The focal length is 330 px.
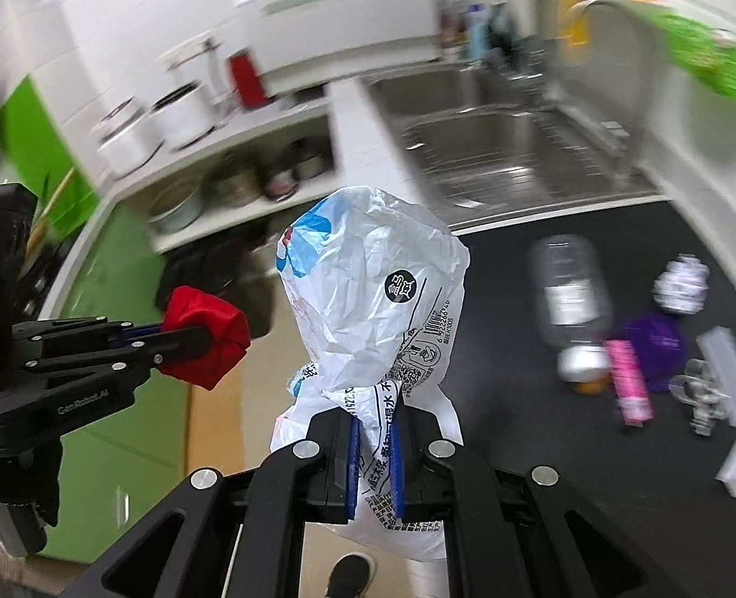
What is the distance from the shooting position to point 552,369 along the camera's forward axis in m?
0.246

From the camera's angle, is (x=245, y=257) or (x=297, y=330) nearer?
(x=245, y=257)

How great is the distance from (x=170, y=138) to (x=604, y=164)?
50.63 inches

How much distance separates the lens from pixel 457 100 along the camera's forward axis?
2.844 feet

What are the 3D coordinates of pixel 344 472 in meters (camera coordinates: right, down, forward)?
(-0.006, 0.041, 0.071)

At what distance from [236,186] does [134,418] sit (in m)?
0.958

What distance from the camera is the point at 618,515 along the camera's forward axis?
0.157 m

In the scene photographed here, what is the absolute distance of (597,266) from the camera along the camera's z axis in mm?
295

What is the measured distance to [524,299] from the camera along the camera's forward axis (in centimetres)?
29.3

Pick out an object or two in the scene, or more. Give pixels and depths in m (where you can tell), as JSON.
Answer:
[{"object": "worktop", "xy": [504, 371], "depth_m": 0.256}, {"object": "red pouch", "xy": [228, 327], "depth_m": 0.183}, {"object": "clear plastic bottle", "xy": [569, 295]}, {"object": "pink wrapper", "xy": [627, 386], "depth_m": 0.198}, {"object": "purple pouch", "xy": [654, 340], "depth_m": 0.225}, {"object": "clear ice tray", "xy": [729, 371]}]

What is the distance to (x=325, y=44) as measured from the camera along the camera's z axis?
2.413 ft

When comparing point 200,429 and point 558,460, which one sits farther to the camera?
point 200,429

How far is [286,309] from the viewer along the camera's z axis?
1443mm

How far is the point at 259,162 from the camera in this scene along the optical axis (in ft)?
4.101

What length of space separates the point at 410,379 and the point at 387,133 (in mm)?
541

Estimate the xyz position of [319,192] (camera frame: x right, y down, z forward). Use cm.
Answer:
(-18.3, -40.2, 119.9)

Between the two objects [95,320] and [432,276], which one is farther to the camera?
[95,320]

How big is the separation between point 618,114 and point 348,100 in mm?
612
